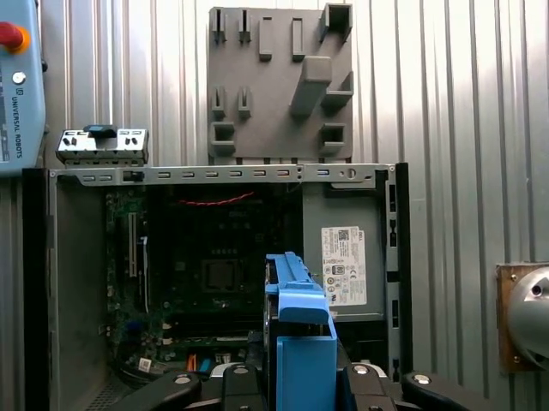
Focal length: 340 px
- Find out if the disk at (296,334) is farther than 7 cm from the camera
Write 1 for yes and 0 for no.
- 1
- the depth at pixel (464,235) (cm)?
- 50.3 cm
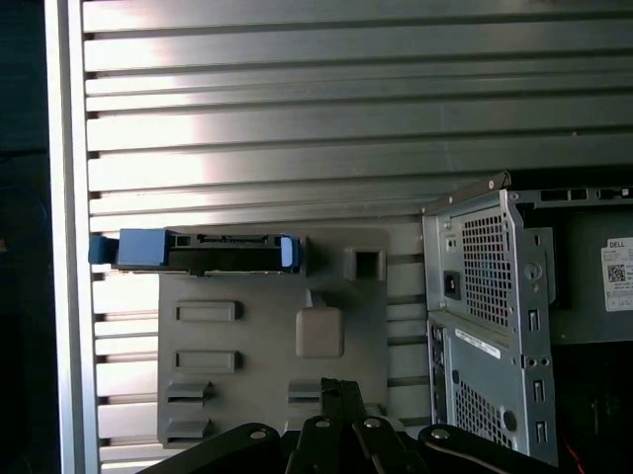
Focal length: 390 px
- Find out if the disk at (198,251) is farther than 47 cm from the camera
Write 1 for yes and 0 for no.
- 0
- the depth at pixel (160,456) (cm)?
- 37.1 cm
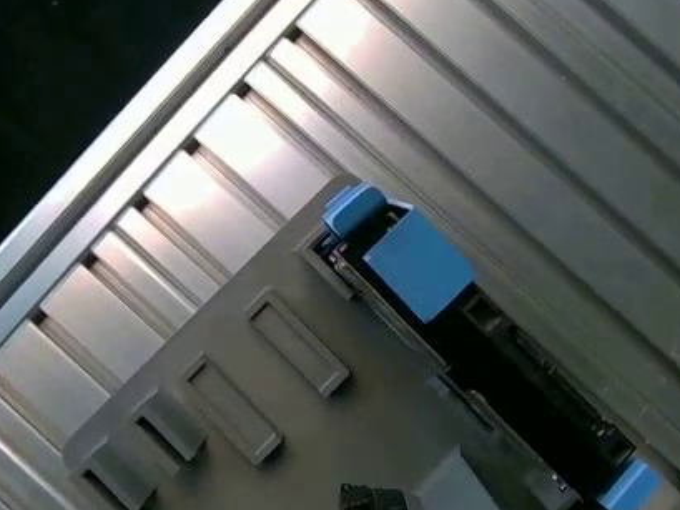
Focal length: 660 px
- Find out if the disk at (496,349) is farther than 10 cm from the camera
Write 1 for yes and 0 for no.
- 1
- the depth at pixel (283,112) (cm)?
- 34.2 cm
